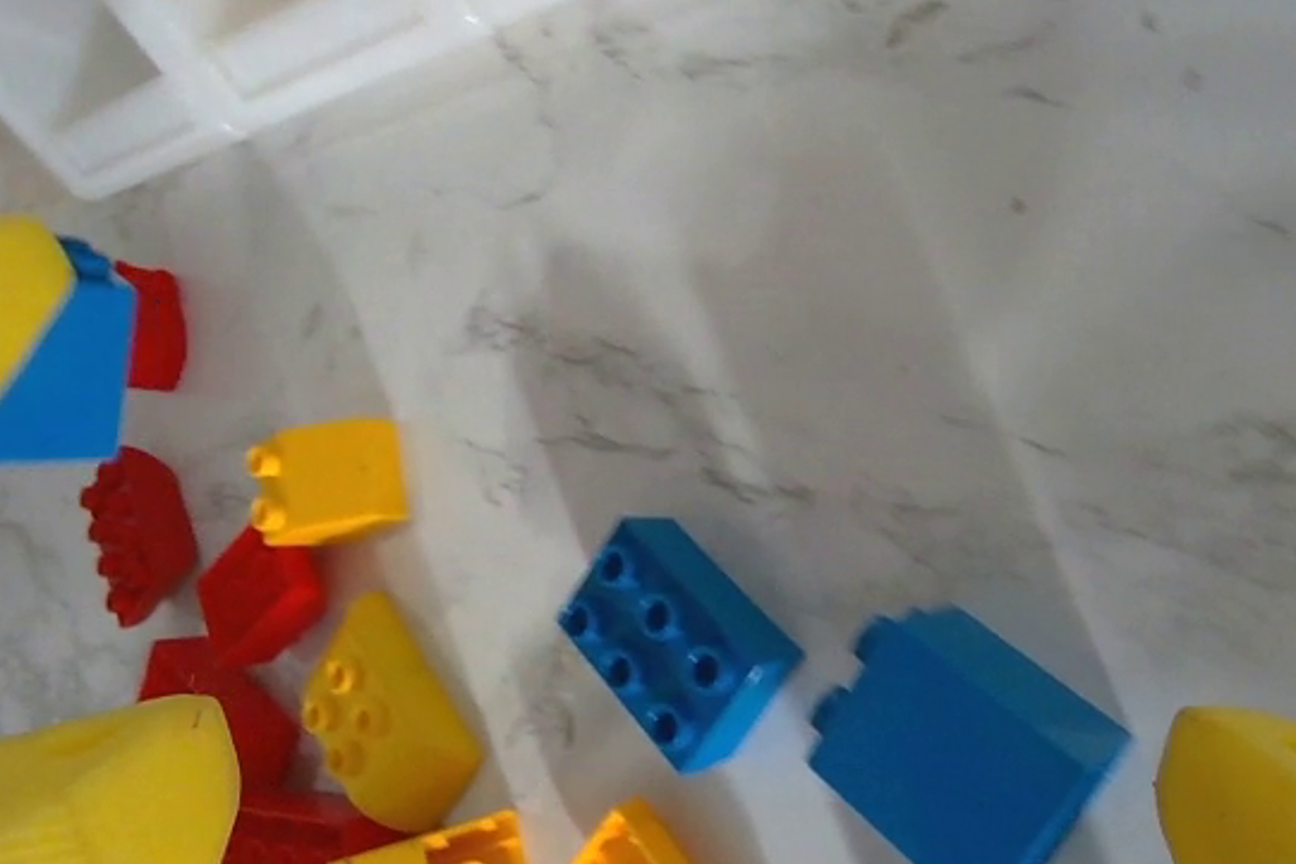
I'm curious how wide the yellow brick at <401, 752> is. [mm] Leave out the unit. 36
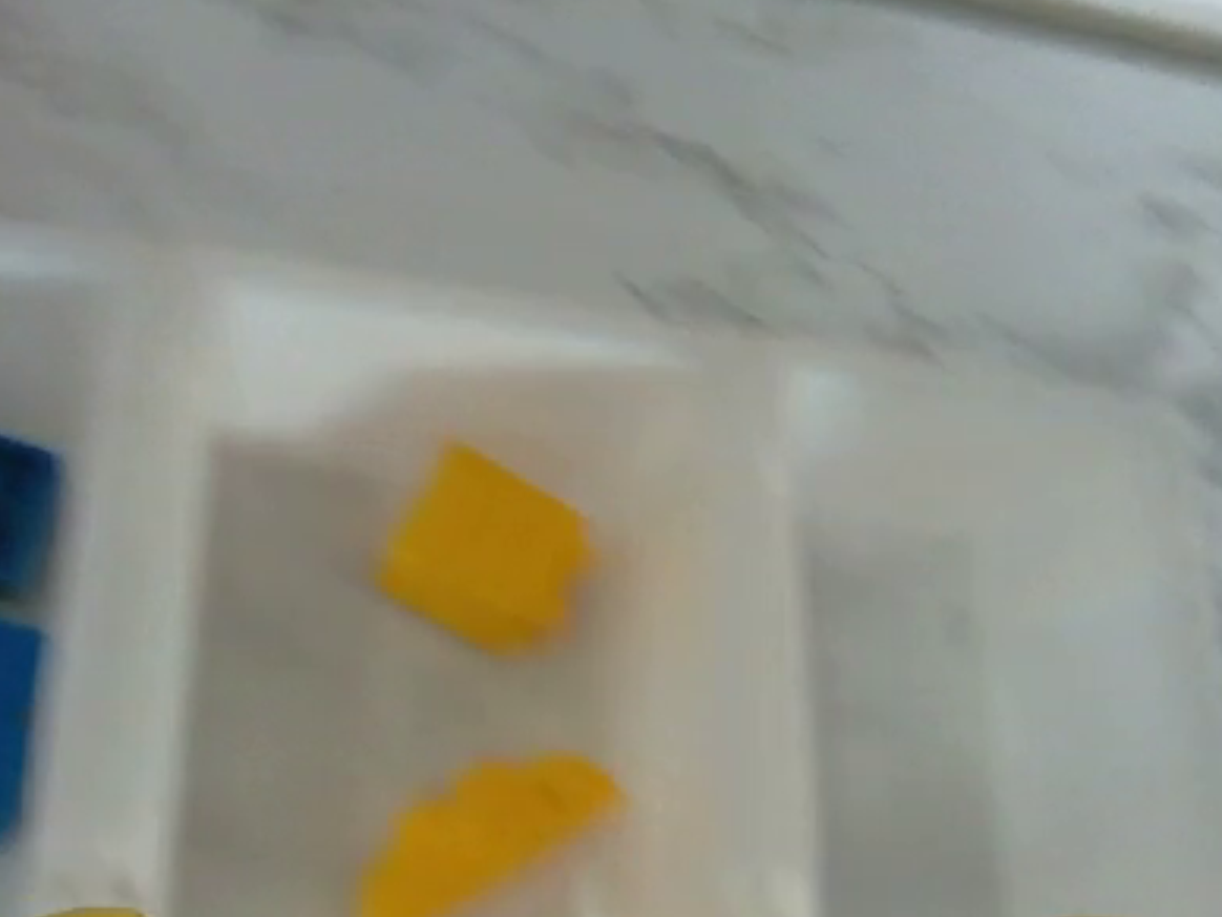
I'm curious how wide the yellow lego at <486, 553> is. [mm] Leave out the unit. 42
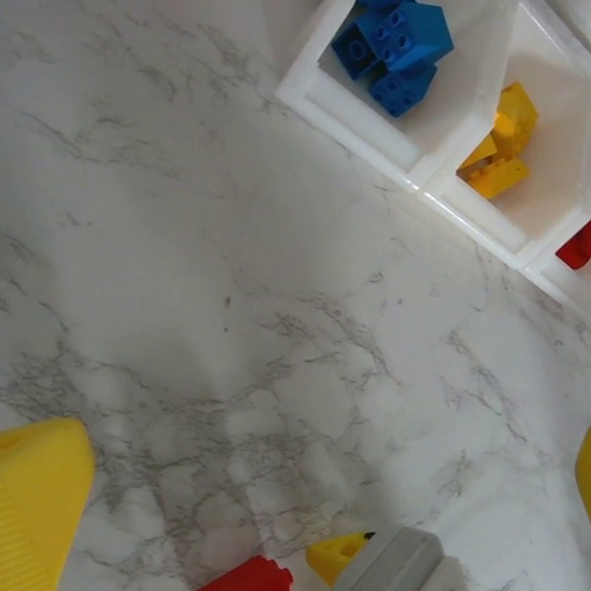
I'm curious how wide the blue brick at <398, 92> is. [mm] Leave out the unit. 27
